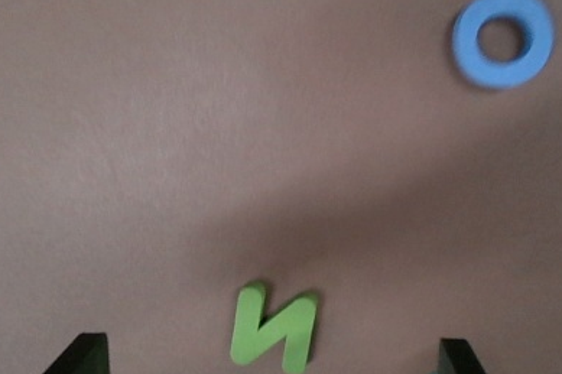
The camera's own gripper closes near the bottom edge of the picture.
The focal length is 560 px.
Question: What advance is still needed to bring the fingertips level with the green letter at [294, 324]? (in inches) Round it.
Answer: 2 in

